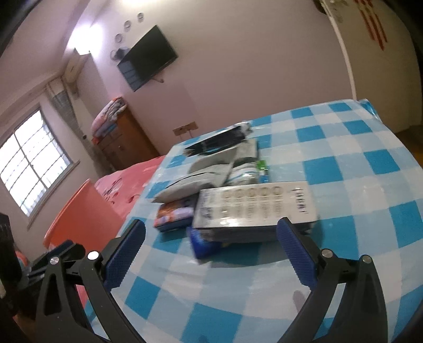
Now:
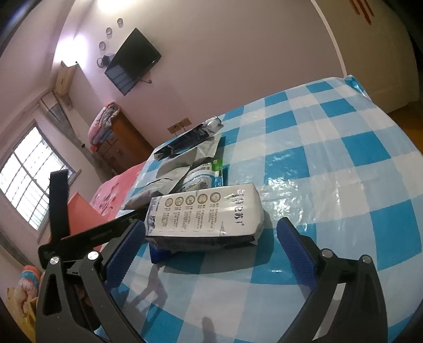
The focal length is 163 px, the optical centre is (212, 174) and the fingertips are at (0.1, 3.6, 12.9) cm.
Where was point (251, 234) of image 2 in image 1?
[314, 221]
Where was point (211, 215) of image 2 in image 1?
[276, 206]
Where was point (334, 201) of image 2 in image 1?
[364, 199]
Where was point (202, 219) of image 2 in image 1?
[268, 210]
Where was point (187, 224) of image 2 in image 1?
[252, 214]
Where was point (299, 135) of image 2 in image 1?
[330, 147]
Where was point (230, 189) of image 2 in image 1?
[289, 184]
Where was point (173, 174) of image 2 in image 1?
[214, 169]
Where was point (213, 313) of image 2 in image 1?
[277, 300]
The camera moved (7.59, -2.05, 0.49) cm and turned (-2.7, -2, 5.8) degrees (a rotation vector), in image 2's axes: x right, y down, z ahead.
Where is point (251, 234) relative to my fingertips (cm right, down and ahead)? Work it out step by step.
Same point in image 1: (314, 221)
Lens distortion: too large to triangulate
Depth ≈ 12.6 cm
Right of the camera ≈ 3.2 cm
Down from the camera ≈ 4.9 cm
Offset = (right, down, depth) - fingertips = (3.2, 4.9, 12.6) - (0.1, 3.6, 12.9) = (3.1, 1.3, -0.3) cm
Would closing now pinch that exact spot? maybe
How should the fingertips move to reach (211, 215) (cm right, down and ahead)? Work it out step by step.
Same point in image 1: (276, 206)
Lens distortion: small
With the camera's turn undone = (276, 206) rotated by (2.7, 2, -5.8) degrees = (285, 192)
Shift in x = 285 - 211 = 74 px
Pixels from centre = 285 - 212 = 73 px
Depth = (focal length × move right - pixels from centre × move ahead) / shift = (163 × 7.59 - 73 × 0.49) / 74 = (1237.17 - 35.77) / 74 = 1201.4 / 74 = 16.2 cm
Right of the camera = (x - centre x) × depth / focal length = (211 - 212) × 16.2 / 163 = -0.1 cm
Down from the camera = (y - centre y) × depth / focal length = (215 - 174) × 16.2 / 163 = 4.1 cm
Offset = (right, down, depth) - fingertips = (-0.1, 4.1, 16.2) - (0.1, 3.6, 12.9) = (-0.2, 0.5, 3.3) cm
Would closing now pinch that exact spot? no
